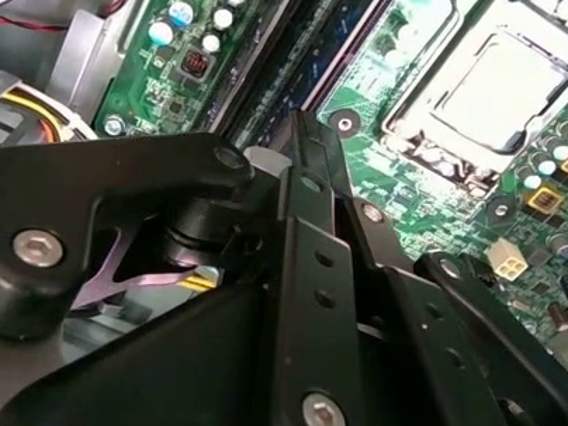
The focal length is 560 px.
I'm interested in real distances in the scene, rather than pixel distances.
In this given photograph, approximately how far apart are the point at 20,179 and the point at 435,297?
0.233 feet

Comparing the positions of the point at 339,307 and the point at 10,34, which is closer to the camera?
the point at 339,307

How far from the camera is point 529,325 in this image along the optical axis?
26.4 centimetres

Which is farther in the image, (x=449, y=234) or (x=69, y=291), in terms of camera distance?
(x=449, y=234)

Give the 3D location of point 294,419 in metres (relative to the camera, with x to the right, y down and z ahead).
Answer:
(0.001, 0.022, 0.061)

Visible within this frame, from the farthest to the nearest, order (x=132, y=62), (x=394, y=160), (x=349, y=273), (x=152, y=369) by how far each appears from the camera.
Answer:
1. (x=394, y=160)
2. (x=132, y=62)
3. (x=349, y=273)
4. (x=152, y=369)

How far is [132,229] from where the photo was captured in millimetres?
100

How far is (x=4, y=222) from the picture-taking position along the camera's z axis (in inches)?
2.81

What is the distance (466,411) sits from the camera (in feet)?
0.248

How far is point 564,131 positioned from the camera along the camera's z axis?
20.5 cm

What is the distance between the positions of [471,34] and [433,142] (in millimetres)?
41

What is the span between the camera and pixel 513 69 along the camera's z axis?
188 millimetres

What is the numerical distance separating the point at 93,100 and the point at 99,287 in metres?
0.129

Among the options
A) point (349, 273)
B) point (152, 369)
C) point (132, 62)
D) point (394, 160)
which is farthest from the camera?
point (394, 160)

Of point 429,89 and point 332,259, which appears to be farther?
point 429,89

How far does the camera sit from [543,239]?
0.236 m

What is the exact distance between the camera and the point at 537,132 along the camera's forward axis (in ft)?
0.661

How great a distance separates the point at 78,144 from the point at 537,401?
90 mm

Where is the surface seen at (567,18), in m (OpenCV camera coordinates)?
(0.092, -0.063, 0.179)

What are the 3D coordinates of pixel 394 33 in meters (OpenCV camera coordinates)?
(0.037, -0.061, 0.186)

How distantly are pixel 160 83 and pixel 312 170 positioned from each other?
0.287ft

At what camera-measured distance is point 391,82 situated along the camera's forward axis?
7.72 inches

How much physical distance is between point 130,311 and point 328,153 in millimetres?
168
